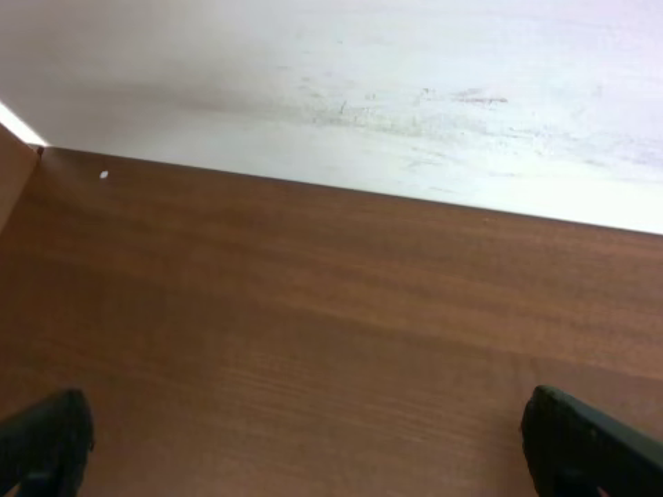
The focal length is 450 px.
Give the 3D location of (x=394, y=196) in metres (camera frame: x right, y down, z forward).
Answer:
(0.071, -0.059, 0.517)

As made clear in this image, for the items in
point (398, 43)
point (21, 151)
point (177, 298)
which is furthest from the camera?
point (21, 151)

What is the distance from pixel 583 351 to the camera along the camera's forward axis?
0.440m

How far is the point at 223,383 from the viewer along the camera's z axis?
1.478ft

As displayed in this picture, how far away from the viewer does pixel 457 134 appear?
1.288ft

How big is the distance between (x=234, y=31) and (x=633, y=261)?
0.442 metres

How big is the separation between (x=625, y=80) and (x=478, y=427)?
307 millimetres

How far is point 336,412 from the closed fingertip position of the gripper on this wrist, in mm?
361

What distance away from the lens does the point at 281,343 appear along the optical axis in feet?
1.516

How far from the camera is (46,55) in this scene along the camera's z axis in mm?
403

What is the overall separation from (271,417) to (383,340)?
134 mm

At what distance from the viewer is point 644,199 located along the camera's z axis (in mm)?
430

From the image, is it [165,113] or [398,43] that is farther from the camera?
[165,113]

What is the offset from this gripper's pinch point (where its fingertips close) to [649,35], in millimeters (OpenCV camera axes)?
(193, -160, 176)

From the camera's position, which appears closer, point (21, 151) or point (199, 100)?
point (199, 100)

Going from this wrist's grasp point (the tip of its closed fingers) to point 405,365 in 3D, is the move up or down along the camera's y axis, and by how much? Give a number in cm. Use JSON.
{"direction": "down", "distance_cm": 8.1}

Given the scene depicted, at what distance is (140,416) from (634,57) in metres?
0.506

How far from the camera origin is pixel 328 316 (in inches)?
18.49

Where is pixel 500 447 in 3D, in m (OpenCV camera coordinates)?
(0.154, 0.182, 0.414)

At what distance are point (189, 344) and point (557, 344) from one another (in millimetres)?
370

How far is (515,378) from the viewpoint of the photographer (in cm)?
43.5

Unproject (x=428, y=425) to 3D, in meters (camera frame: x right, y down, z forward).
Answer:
(0.091, 0.167, 0.424)

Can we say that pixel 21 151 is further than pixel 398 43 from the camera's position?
Yes

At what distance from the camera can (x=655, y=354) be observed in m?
0.436

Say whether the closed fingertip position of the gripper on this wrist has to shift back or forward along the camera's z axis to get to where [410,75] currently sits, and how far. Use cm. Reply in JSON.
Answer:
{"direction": "forward", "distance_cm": 24.3}

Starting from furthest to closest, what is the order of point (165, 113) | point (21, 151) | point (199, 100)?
point (21, 151) > point (165, 113) > point (199, 100)

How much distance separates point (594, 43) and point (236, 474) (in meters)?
0.445
